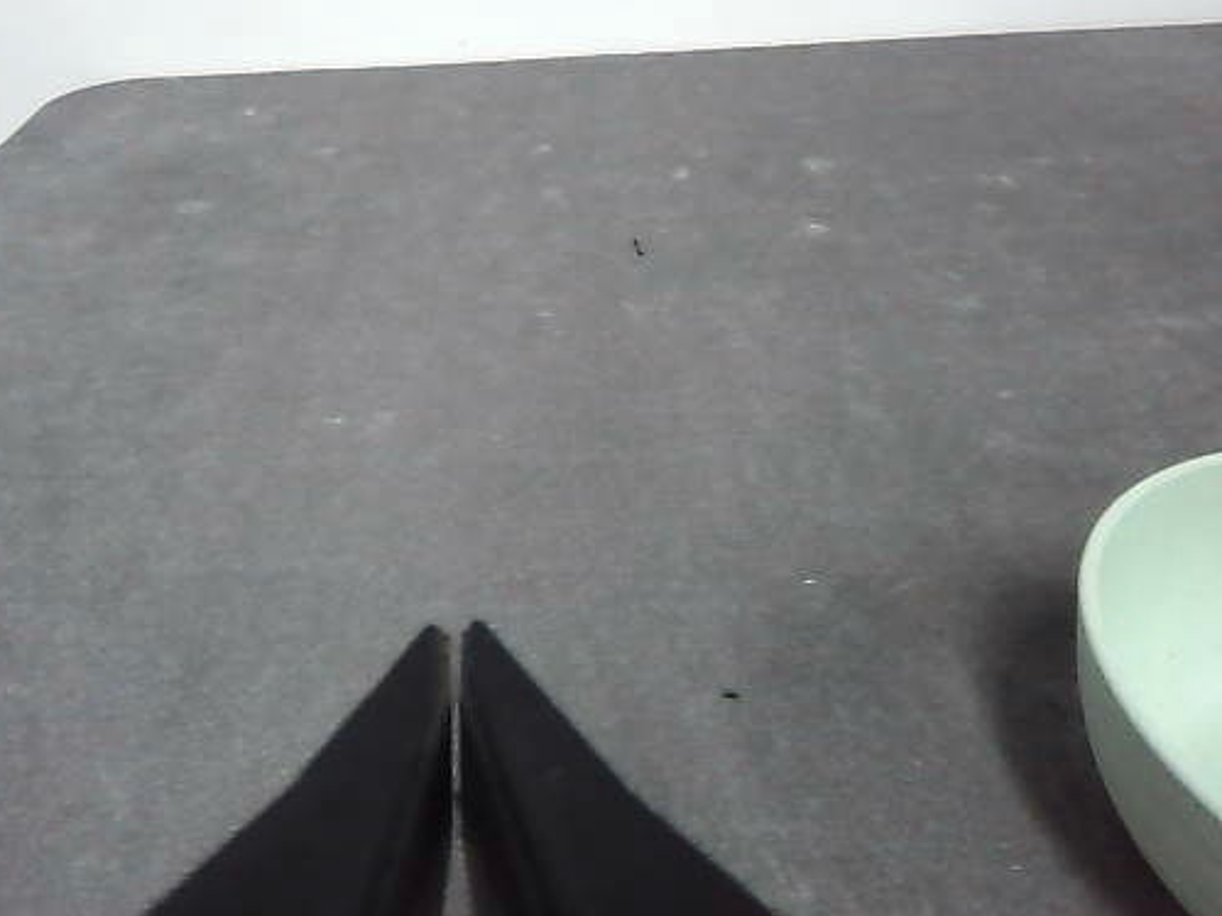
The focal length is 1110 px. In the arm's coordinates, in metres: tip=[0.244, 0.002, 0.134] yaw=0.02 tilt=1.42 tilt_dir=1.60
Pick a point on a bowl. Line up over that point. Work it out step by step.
Bowl: at (1162, 669)
Going straight down, the gripper lands: below the picture
Offset right in the picture ≈ 0.147 m
Offset up in the picture ≈ 0.091 m
Picture right, in the arm's axes = (cos(yaw), sin(yaw)) = (cos(0.02), sin(0.02)) = (1.000, 0.020)
Picture up, in the arm's axes = (-sin(yaw), cos(yaw)) = (-0.020, 1.000)
Move = offset right × picture right + offset up × picture up = 0.147 × (1.000, 0.020) + 0.091 × (-0.020, 1.000) = (0.145, 0.094) m
Target = tip + move = (0.244, 0.002) + (0.145, 0.094) = (0.389, 0.096) m
Distance to move = √(0.145² + 0.094²) = 0.173 m
Lined up before moving (within 0.02 m)? 0.173 ≥ 0.02, so no
